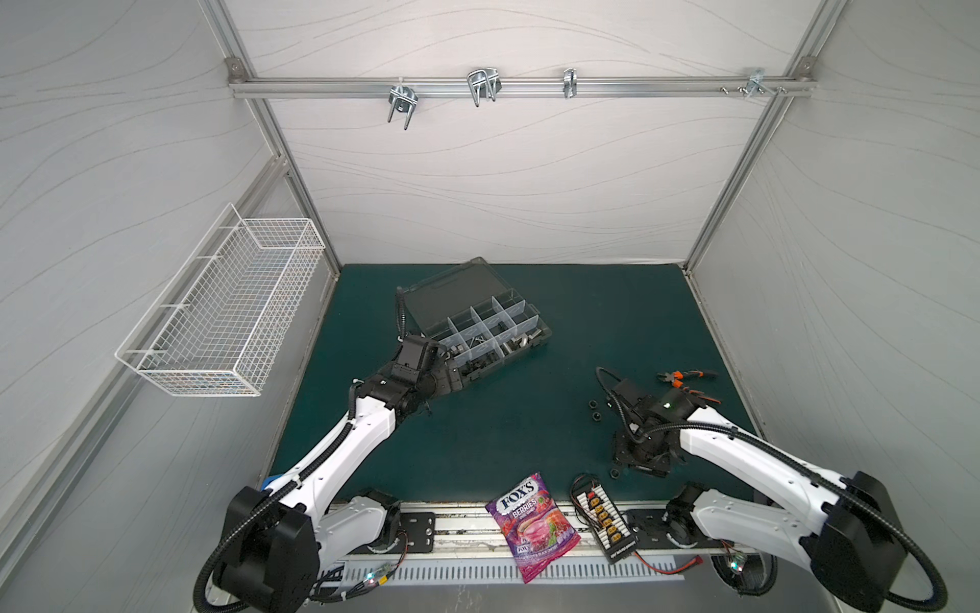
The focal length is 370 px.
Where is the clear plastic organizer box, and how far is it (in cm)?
(476, 317), 105.5 cm
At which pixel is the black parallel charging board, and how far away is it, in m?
(588, 498), 0.778 m
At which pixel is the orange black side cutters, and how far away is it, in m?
(675, 378), 0.968 m
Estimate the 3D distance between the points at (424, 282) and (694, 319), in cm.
84.4
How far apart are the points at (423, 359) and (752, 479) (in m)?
0.513
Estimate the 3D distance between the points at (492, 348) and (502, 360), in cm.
5.7
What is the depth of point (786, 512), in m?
0.530
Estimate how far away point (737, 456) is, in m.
0.494
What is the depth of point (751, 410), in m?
0.980
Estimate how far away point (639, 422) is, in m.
0.637
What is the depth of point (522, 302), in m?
1.086
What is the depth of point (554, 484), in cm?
80.6
